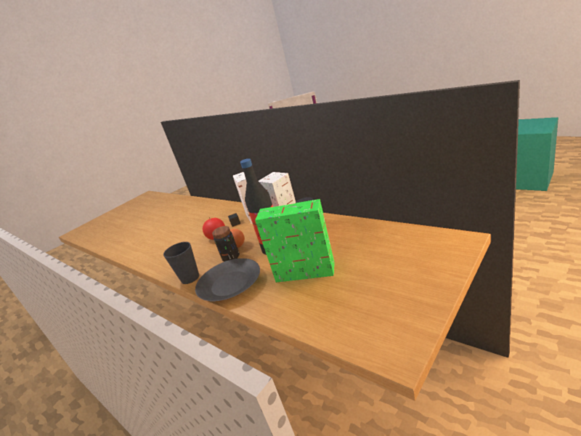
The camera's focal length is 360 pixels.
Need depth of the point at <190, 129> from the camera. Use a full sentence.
The point at <190, 129> lies at roughly 1953 mm from the camera.

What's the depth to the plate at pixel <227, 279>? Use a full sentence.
The plate at pixel <227, 279> appears at a camera distance of 1047 mm.

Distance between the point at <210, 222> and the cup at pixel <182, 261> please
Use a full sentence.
The real-world distance between the point at <210, 222> and the cup at pixel <182, 261> is approximately 251 mm.

